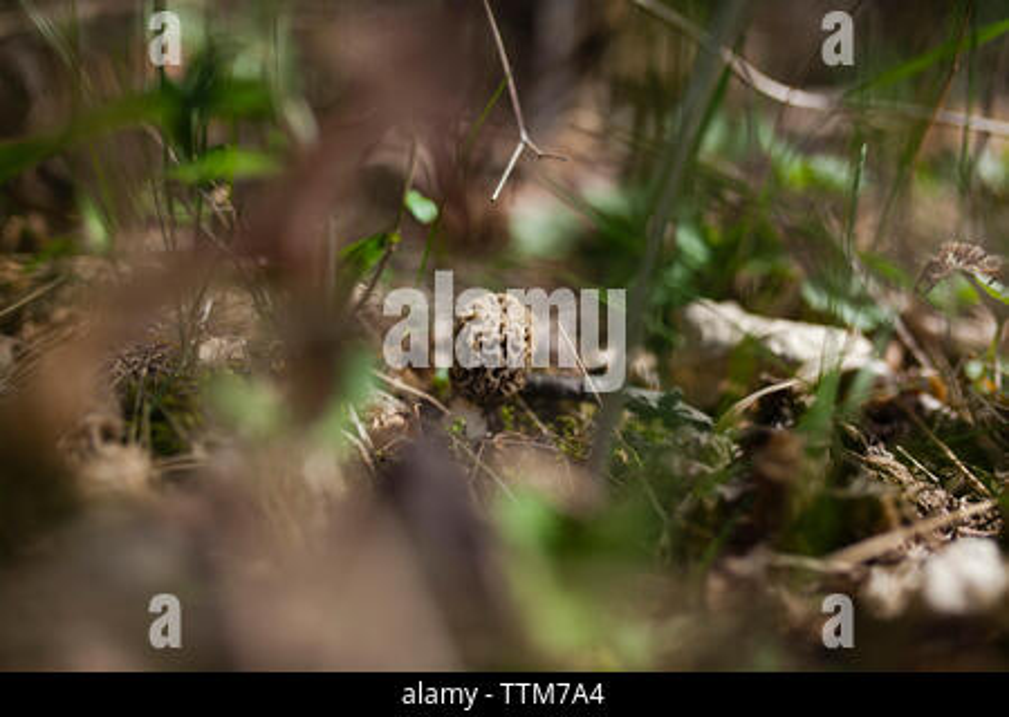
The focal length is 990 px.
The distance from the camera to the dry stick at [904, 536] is 36.5 cm.
